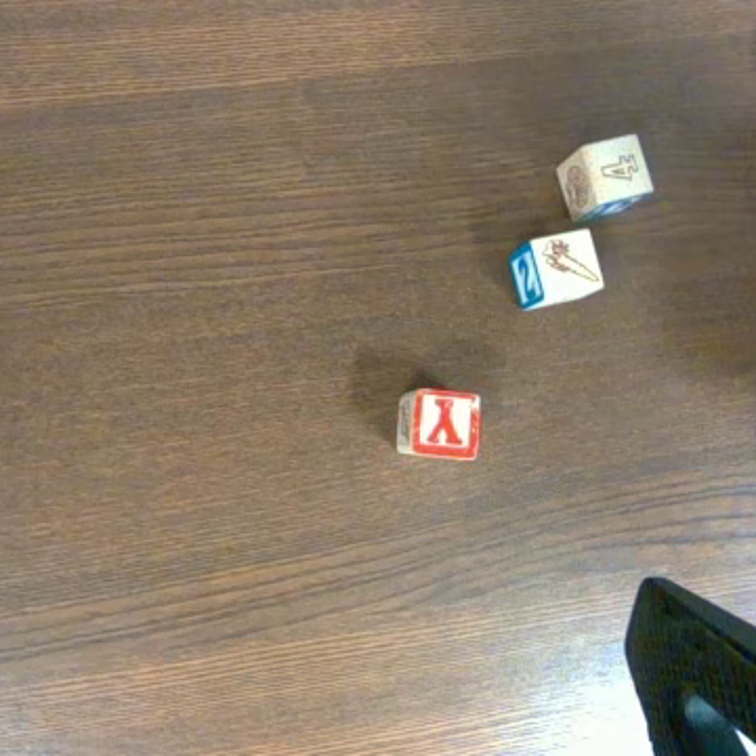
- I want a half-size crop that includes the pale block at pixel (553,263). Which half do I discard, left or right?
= left
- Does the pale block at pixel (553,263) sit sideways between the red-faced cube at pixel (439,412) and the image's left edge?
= no
